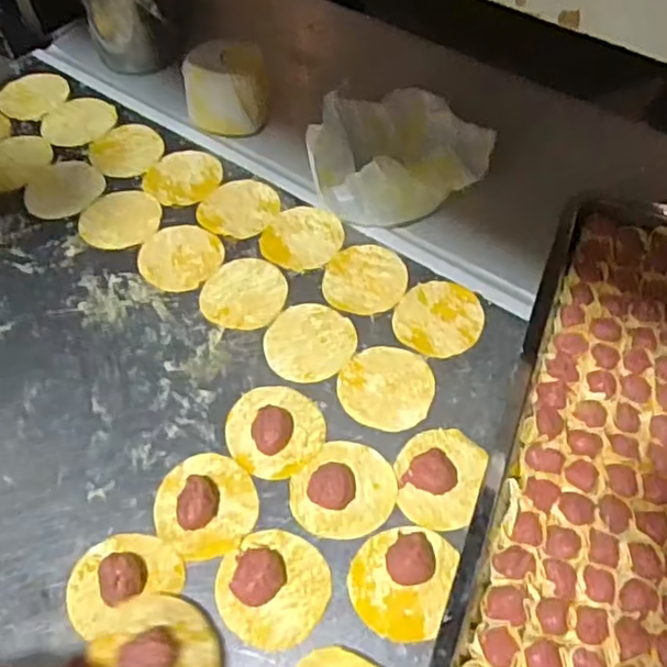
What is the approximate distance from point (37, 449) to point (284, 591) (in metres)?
0.24

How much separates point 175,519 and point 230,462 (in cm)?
6.2

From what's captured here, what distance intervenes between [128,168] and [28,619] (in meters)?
0.47

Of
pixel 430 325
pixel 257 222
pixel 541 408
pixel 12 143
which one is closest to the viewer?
pixel 541 408

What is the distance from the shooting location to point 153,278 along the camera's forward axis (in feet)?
2.24

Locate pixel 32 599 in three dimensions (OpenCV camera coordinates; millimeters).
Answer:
(-222, 196, 515)

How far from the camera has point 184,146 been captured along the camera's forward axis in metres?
0.79

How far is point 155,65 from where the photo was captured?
0.88m

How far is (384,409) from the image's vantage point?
0.60 m

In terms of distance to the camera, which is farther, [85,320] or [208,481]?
[85,320]

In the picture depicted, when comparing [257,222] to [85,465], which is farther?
[257,222]

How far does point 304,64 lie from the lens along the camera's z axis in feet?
3.01

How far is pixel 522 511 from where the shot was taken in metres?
0.51

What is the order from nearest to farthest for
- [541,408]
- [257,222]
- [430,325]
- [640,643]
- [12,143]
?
[640,643], [541,408], [430,325], [257,222], [12,143]

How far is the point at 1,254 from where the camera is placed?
0.70 m

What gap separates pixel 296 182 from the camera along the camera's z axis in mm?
748

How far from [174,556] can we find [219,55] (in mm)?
532

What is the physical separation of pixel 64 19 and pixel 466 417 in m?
0.77

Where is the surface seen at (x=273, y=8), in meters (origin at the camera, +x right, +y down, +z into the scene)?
(-0.086, -0.464, 0.973)

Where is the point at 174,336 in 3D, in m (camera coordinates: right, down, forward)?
(-0.149, 0.003, 0.645)

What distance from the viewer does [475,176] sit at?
27.68 inches

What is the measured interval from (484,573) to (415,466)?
96 mm

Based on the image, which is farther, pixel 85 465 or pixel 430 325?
pixel 430 325
